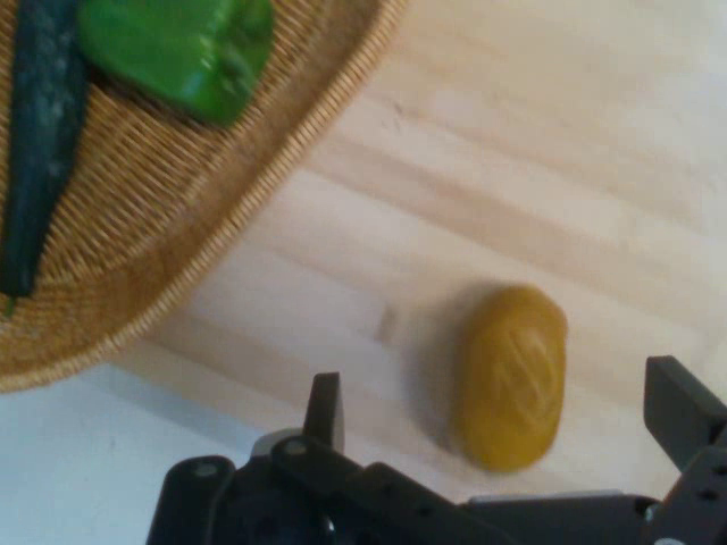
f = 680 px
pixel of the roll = (514, 378)
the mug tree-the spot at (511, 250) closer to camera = Can't see any mug tree.
